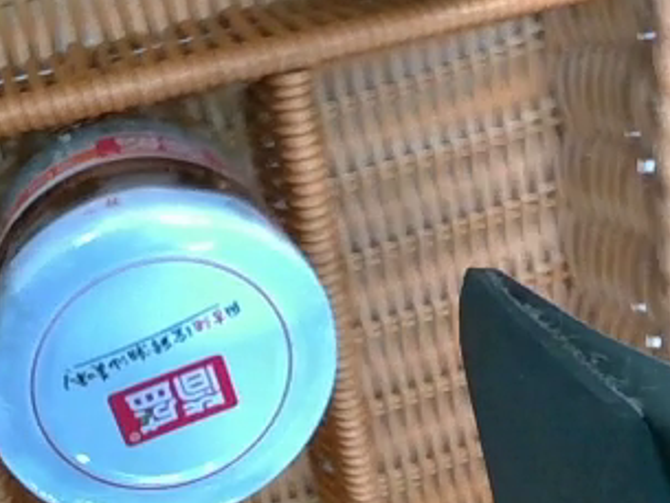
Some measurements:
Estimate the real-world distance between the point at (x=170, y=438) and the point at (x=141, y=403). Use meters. 0.009m.
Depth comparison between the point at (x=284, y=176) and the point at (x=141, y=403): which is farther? The point at (x=284, y=176).
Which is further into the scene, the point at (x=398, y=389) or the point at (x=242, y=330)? The point at (x=398, y=389).
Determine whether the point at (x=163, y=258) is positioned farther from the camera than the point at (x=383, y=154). No.
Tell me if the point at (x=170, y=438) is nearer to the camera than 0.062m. No.
